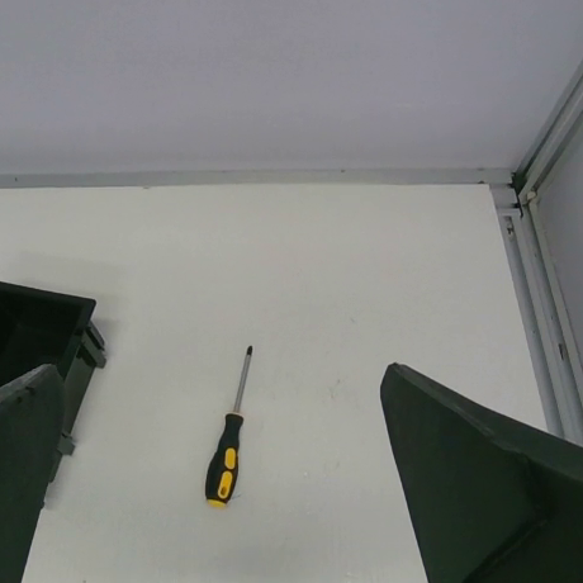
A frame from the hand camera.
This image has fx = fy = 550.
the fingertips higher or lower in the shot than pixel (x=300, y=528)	higher
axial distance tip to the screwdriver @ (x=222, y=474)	10.9 cm
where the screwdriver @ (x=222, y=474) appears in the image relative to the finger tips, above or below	below
